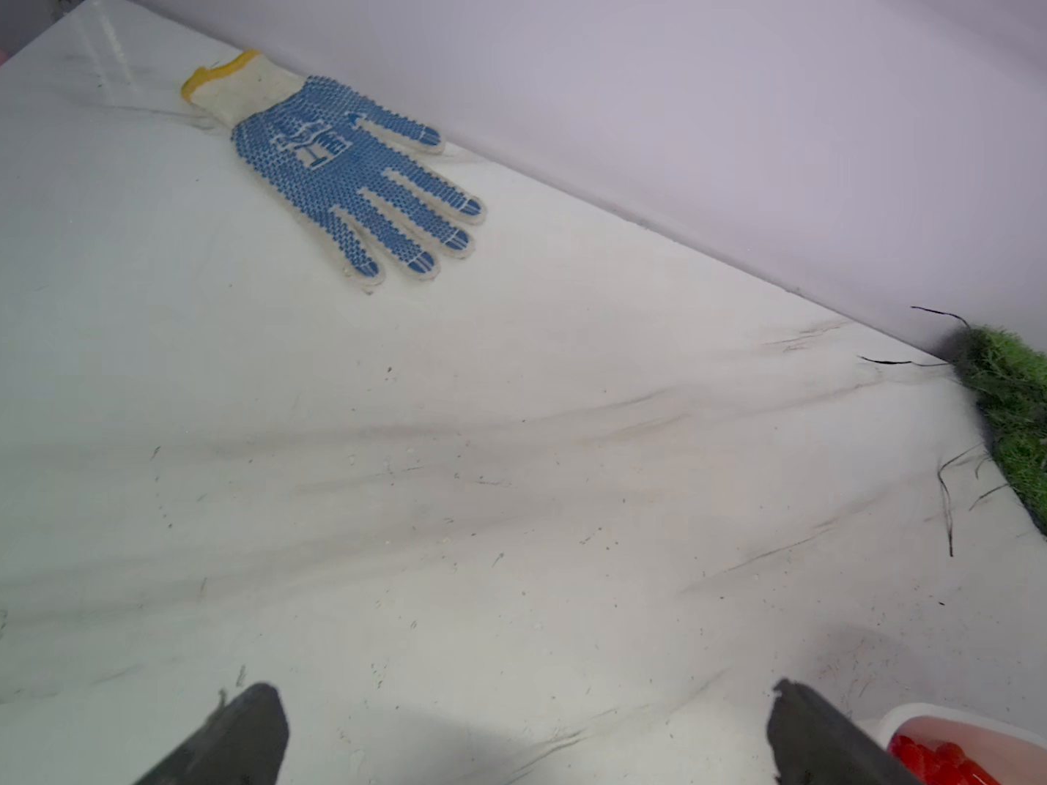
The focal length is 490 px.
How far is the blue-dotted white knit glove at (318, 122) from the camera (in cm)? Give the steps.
Real size ≈ 21.3 cm
Edges: (250, 51), (443, 253)
Size in pixels = √((443 - 250)² + (253 - 51)²) = 279 px
Distance = focal length × real size / size in pixels = 490 × 21.3 / 279 = 37.4 cm
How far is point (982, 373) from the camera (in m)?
0.480
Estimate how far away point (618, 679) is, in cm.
28.3
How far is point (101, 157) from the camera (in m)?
0.320
